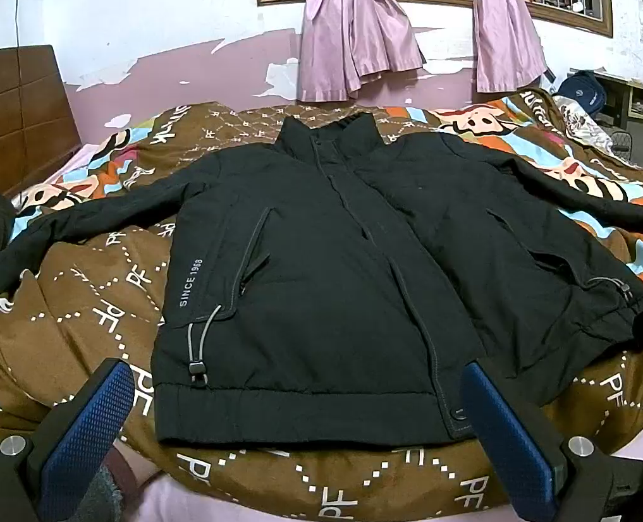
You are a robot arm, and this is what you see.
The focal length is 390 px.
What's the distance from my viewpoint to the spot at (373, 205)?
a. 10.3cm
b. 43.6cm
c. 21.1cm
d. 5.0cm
b
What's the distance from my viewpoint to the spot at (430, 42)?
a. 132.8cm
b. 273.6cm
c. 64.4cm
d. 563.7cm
a
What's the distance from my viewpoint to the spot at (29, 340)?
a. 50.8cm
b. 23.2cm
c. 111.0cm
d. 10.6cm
b
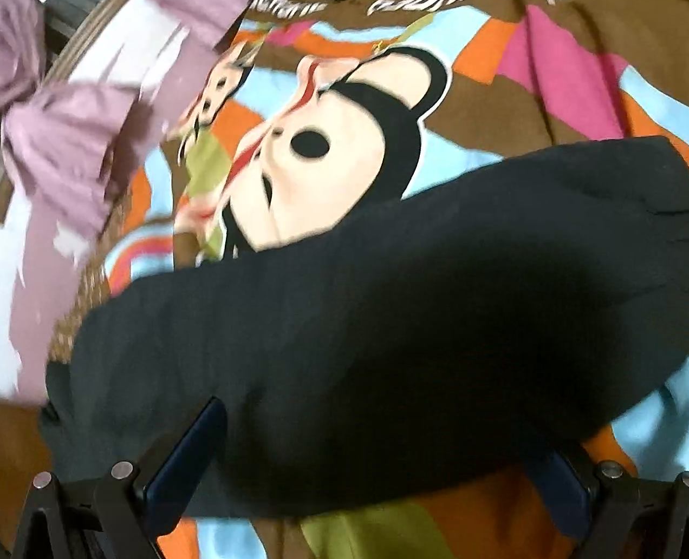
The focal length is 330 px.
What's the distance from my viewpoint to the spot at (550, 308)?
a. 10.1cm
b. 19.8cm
a
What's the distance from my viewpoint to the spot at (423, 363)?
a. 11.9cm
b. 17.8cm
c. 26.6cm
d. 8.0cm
a
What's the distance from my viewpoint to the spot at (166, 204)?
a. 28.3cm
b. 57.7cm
b
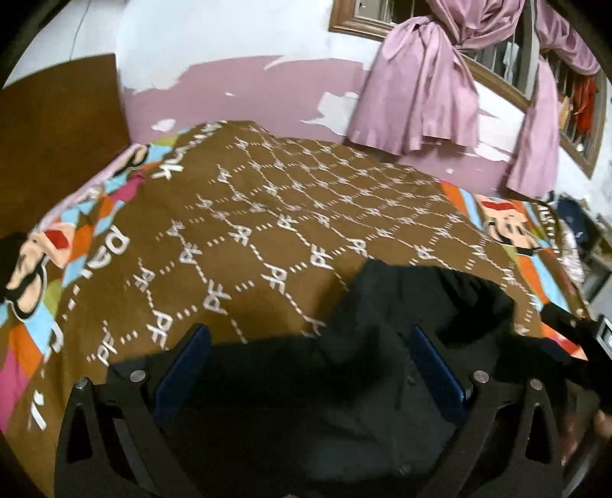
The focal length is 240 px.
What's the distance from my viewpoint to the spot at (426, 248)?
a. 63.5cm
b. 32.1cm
b
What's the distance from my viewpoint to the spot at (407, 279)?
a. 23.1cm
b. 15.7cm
a
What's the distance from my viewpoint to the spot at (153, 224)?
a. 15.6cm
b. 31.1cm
b
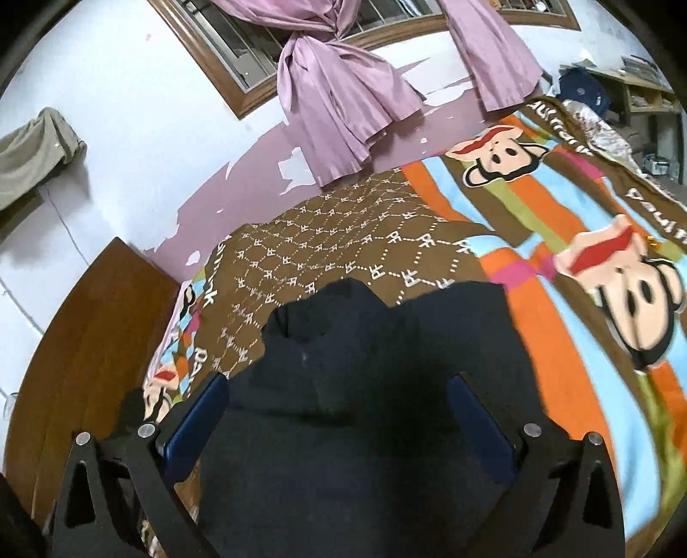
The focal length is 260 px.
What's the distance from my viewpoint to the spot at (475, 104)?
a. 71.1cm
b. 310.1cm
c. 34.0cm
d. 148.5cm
a
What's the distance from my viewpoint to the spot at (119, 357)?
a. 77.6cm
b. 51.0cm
a
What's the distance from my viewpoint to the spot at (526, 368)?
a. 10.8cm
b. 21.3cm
b
